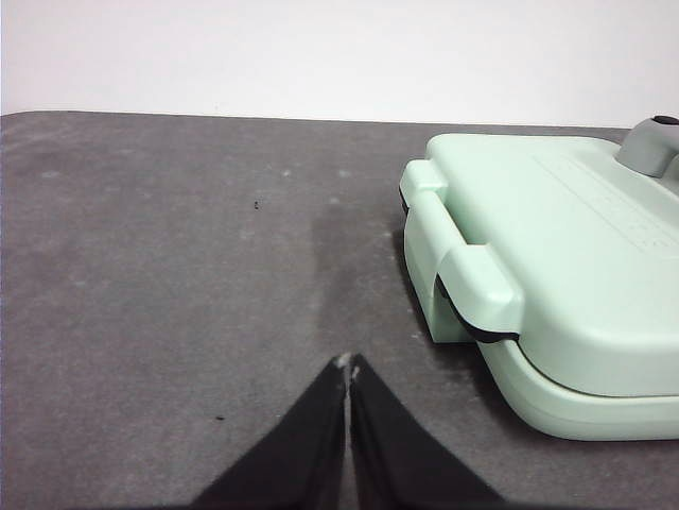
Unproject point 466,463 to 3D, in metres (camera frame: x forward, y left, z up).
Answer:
(0.240, -0.059, -0.103)

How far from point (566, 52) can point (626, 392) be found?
2.064ft

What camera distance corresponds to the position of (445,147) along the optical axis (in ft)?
1.211

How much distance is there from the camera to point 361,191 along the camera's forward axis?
1.628ft

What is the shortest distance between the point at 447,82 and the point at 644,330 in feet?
1.879

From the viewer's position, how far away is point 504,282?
0.757ft

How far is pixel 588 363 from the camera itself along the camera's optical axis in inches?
7.76

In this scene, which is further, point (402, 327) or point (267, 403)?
point (402, 327)

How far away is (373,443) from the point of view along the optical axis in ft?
0.266

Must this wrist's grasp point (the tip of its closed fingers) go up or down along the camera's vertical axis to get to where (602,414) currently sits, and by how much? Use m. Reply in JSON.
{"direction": "down", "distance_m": 0.040}

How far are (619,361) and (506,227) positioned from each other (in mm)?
92

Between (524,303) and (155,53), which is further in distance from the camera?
(155,53)

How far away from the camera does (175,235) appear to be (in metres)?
0.400

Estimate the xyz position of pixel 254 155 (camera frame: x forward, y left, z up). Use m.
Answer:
(0.562, 0.109, 0.116)

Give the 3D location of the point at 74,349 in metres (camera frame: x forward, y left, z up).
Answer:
(0.285, 0.160, -0.055)

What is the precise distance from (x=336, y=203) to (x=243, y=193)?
9.2cm

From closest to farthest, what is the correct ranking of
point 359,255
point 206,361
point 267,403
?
1. point 267,403
2. point 206,361
3. point 359,255

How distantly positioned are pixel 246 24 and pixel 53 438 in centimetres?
54.9

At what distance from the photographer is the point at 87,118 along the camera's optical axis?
0.636 metres

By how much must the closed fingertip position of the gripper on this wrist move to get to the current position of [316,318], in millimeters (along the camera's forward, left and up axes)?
(201, 22, -13)

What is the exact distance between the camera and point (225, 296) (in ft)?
1.101

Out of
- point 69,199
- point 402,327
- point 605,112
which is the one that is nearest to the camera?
point 402,327

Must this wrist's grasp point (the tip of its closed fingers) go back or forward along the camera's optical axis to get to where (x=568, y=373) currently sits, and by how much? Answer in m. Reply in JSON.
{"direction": "forward", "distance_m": 0.080}

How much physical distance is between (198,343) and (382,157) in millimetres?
361

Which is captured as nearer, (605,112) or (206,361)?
(206,361)

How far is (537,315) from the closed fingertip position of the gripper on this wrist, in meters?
0.123

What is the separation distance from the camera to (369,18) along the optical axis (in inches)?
25.13
